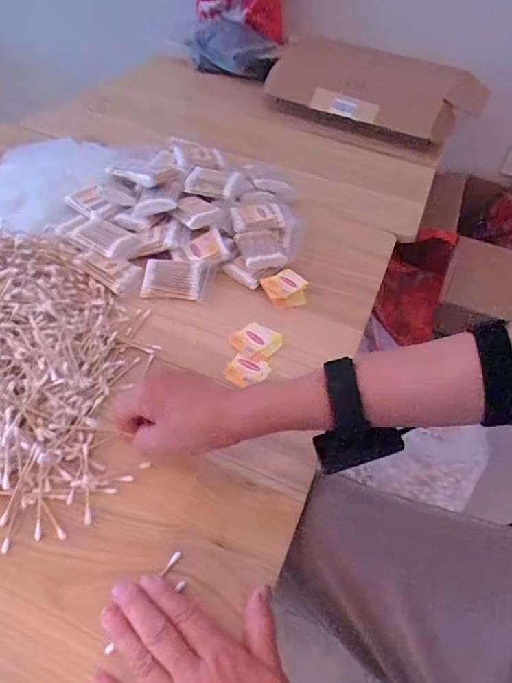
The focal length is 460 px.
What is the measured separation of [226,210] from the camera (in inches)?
25.97

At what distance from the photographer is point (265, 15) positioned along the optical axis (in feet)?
3.611

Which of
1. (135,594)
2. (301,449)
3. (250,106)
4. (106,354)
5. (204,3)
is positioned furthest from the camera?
(204,3)

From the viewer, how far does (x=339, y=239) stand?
71.7cm

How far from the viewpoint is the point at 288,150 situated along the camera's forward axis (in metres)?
0.956

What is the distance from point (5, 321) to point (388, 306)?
862 mm

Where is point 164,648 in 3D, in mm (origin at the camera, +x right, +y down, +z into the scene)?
(-64, 215, 324)

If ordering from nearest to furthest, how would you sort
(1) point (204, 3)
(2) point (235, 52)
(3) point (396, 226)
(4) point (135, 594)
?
(4) point (135, 594) < (3) point (396, 226) < (2) point (235, 52) < (1) point (204, 3)

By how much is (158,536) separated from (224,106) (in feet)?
2.913

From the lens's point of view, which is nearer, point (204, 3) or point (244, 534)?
point (244, 534)

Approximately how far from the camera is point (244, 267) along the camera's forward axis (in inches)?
24.36

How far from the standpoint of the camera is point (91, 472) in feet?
1.417

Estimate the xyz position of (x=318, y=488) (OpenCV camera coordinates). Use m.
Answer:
(0.061, 0.142, 0.446)

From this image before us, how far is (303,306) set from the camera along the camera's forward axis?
0.607 m

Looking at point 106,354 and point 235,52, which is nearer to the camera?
point 106,354

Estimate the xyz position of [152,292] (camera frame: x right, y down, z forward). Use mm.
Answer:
(-134, -63, 596)

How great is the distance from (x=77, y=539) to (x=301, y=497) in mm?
201

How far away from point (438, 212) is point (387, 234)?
2.031 ft

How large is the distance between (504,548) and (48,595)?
15.18 inches

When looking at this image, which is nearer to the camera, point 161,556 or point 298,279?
point 161,556

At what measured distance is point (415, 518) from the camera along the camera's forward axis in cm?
43.7

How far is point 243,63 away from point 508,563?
1140 millimetres

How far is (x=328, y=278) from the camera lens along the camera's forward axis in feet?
2.145
